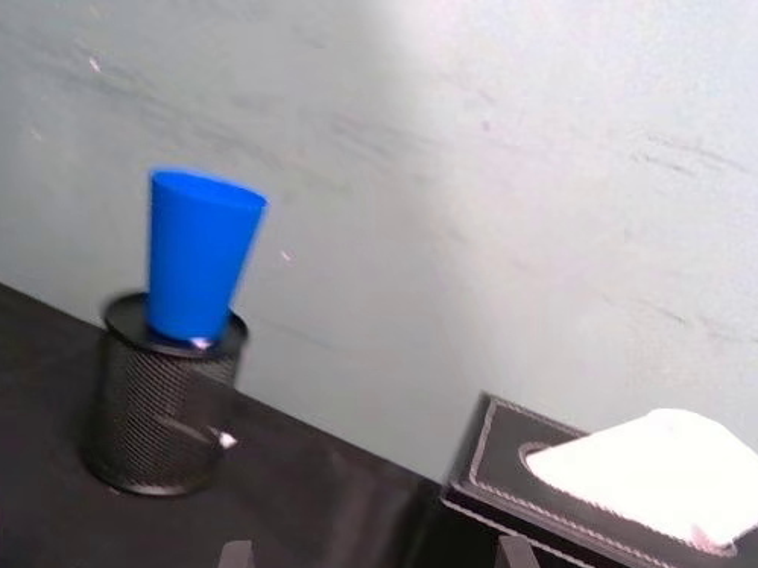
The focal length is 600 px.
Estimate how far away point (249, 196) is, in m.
0.341
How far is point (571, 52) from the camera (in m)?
0.557
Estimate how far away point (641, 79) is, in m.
0.543
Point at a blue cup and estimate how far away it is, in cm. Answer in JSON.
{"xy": [205, 216], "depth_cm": 29.5}
